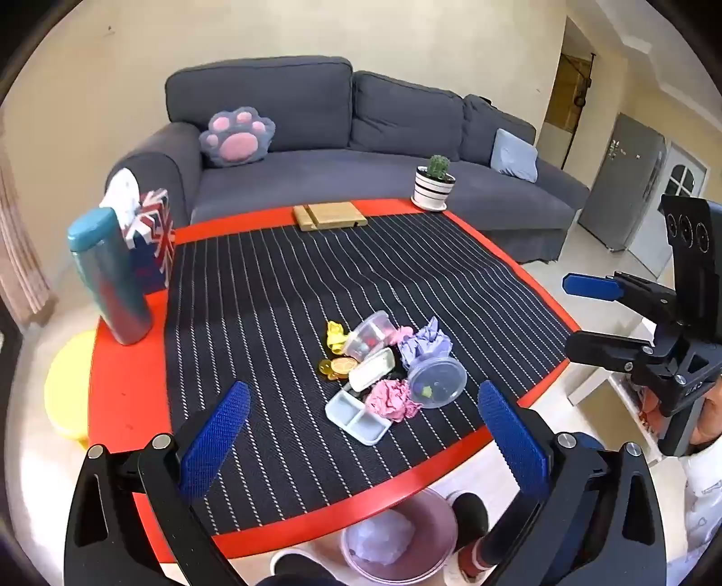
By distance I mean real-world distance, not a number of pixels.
Please give distance of pixel column 530, row 370 from pixel column 485, row 167. Use a full sentence.
The segment joining pixel column 530, row 370 and pixel column 485, row 167 has a length of 1.488 metres.
What distance is there between pixel column 287, row 364 and pixel column 519, row 136? Use a full sentence.
Taking depth into account, pixel column 287, row 364 and pixel column 519, row 136 are 1.911 metres apart.
What's farther from the viewpoint: pixel column 485, row 167 or pixel column 530, row 370? Use a full sentence.
Of pixel column 485, row 167 and pixel column 530, row 370, the camera is farther from pixel column 485, row 167.
What distance is there between pixel column 243, row 285 and pixel column 393, row 354? Use a full sentence.
Pixel column 243, row 285 and pixel column 393, row 354 are 0.217 metres apart.
